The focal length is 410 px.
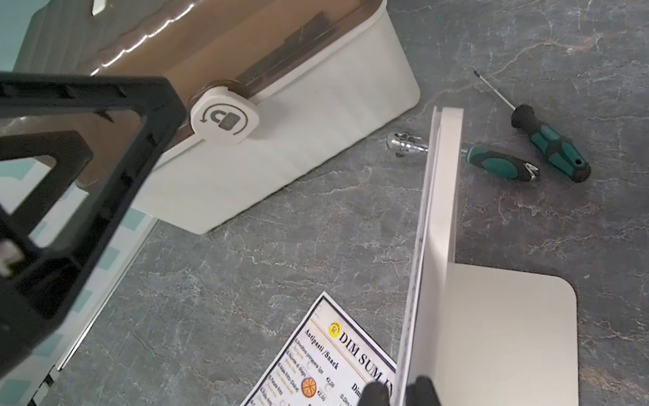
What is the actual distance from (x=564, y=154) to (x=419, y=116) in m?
0.165

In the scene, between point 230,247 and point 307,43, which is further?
point 230,247

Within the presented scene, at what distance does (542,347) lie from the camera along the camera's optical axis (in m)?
0.284

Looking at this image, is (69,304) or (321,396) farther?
(321,396)

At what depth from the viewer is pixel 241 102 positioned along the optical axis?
0.357m

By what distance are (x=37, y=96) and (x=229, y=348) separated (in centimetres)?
35.4

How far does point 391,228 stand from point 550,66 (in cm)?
22.3

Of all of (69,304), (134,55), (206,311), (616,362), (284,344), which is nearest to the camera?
(69,304)

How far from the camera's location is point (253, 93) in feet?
1.204

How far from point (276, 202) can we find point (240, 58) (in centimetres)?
18.4

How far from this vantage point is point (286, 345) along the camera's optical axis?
406mm

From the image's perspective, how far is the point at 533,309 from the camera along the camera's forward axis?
0.973 ft

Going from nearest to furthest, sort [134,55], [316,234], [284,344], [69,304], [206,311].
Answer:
[69,304] → [134,55] → [284,344] → [316,234] → [206,311]

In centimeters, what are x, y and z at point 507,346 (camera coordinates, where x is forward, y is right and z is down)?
(29.7, 14.2, 10.3)

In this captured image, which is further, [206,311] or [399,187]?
[206,311]

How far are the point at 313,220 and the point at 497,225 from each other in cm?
19.7

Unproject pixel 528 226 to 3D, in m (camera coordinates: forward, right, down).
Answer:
(0.324, 0.176, 0.019)

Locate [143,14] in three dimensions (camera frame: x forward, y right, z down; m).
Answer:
(0.332, -0.133, -0.134)

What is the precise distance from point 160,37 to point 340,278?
9.56 inches

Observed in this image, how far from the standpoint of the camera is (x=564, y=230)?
1.007 ft

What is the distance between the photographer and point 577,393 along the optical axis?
0.261 metres

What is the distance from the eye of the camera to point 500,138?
1.214 feet

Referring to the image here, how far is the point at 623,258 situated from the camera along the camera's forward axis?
276 millimetres
